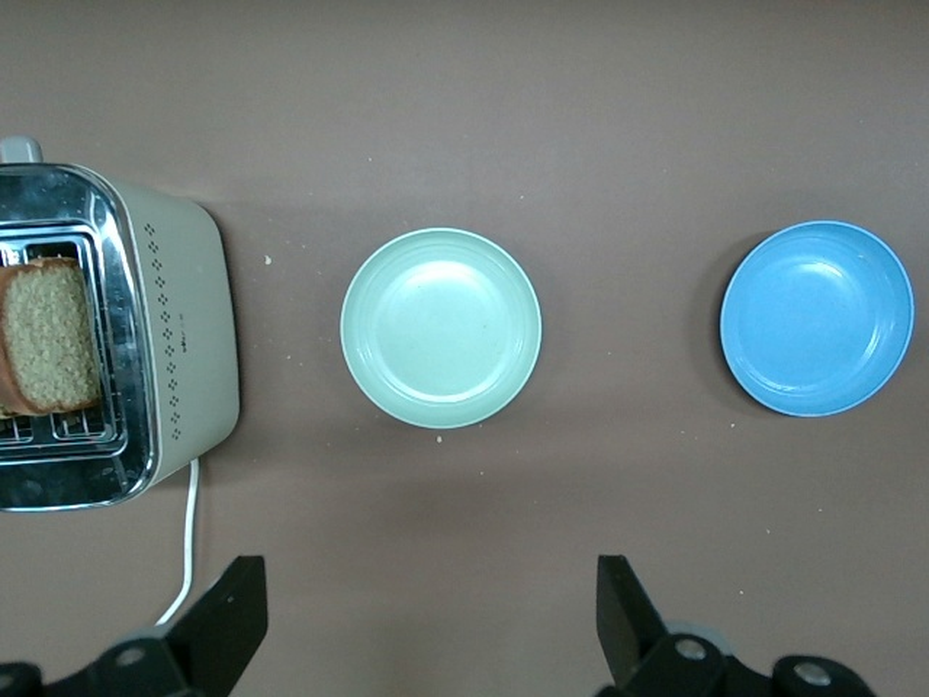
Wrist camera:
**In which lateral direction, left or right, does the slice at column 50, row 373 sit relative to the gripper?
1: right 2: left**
2

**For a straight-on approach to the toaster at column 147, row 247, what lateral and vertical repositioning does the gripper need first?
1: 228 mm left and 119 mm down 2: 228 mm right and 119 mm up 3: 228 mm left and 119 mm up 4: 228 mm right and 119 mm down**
3

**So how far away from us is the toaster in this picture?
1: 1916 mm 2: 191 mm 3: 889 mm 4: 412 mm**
4

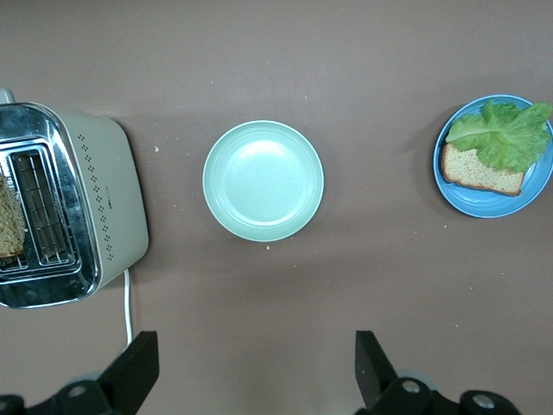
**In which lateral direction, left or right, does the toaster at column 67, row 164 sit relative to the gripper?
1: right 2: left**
2

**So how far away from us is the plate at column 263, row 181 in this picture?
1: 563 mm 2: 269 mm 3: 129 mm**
1

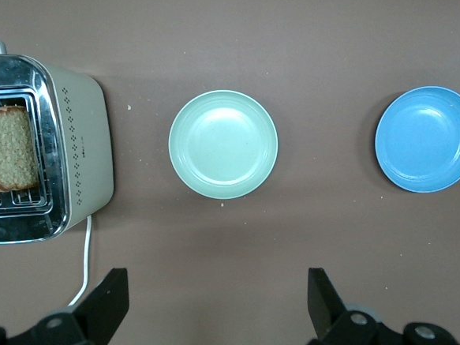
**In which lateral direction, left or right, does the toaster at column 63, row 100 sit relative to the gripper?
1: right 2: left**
2

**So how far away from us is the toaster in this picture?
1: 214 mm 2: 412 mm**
2

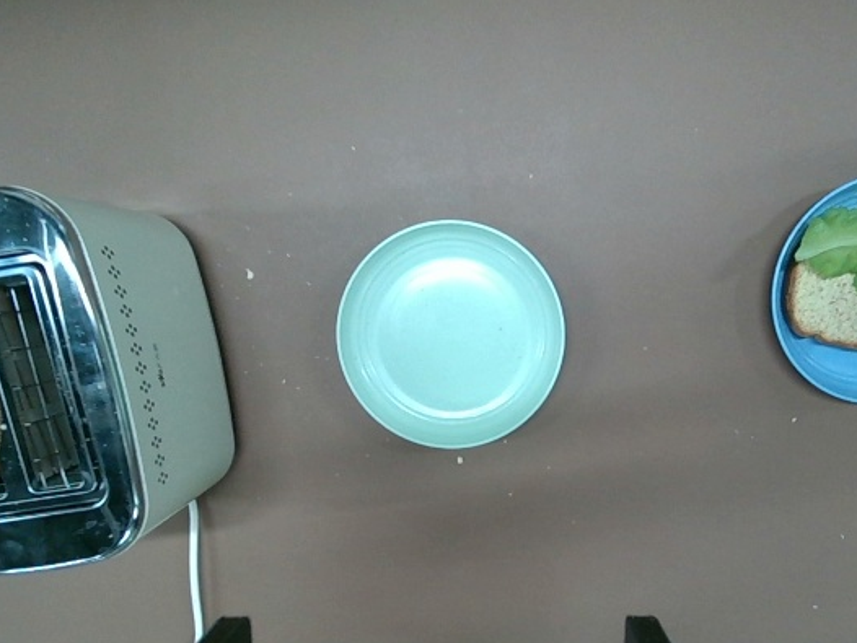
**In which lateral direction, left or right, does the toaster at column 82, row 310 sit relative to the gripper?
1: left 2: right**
1

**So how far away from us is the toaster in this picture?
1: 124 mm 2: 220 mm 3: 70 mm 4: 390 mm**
4

